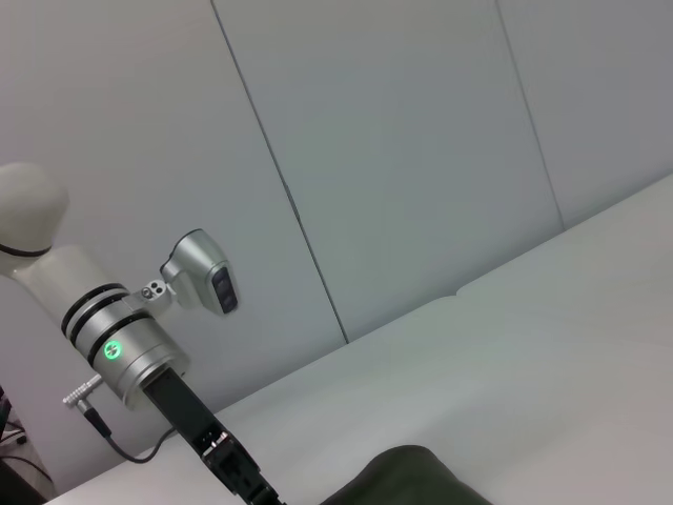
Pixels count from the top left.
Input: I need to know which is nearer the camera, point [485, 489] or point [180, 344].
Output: Point [485, 489] is the nearer one.
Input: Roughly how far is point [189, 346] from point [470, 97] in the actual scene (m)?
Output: Close to 0.518 metres.
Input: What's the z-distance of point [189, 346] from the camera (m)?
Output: 0.812 metres, roughly.
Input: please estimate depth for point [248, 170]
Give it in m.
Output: 0.818 metres from the camera.
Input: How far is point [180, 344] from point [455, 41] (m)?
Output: It's about 0.557 metres.
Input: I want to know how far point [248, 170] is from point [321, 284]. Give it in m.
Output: 0.180 metres or so.
